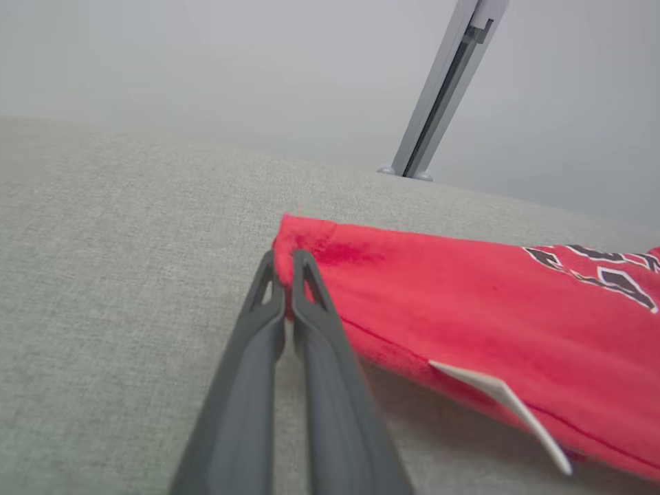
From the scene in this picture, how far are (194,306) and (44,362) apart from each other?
0.064 meters

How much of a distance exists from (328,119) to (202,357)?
51.4cm

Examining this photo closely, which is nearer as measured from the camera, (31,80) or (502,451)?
(502,451)

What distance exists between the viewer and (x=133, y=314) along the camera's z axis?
0.492 ft

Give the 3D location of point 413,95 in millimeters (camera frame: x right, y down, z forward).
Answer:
(138, -252, 566)

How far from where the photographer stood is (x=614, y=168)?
669 mm

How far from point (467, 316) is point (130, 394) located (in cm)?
14.8

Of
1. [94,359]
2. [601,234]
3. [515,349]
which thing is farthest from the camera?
[601,234]

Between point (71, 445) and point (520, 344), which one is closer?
point (71, 445)

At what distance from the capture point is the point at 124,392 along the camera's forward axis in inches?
4.90

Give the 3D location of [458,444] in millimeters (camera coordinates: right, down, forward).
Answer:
(52, 80, 143)

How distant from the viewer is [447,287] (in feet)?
0.594

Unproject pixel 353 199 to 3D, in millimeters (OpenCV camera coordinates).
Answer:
(19, -41, 283)

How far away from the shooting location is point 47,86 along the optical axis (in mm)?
503

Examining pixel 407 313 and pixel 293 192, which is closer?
pixel 407 313

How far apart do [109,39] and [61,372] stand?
55.7 cm

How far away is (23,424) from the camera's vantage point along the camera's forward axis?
0.108m

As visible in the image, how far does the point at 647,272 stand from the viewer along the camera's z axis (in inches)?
10.06

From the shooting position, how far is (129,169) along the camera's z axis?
247 millimetres

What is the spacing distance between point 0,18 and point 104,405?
0.660 meters

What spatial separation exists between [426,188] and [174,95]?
44.8 centimetres

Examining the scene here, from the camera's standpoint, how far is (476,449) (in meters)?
0.143

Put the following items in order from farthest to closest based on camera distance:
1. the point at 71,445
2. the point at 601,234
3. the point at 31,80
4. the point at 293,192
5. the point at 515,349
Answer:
1. the point at 31,80
2. the point at 601,234
3. the point at 293,192
4. the point at 515,349
5. the point at 71,445
